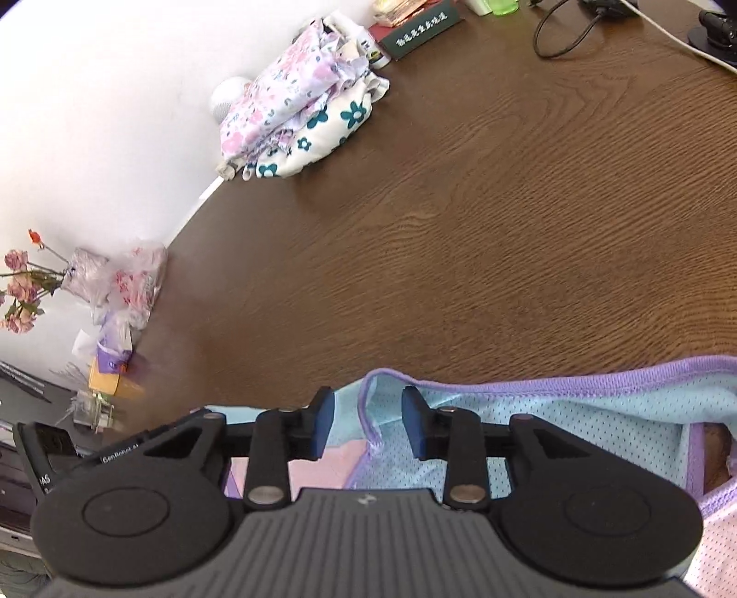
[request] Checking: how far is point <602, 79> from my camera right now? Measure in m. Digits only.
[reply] 0.152
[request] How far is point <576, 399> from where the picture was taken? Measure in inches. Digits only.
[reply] 4.5
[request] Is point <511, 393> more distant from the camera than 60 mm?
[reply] Yep.
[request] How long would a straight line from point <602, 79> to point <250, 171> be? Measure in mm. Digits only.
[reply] 348
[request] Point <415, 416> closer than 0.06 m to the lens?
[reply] Nope.
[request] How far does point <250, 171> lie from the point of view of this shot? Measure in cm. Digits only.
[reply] 34.3
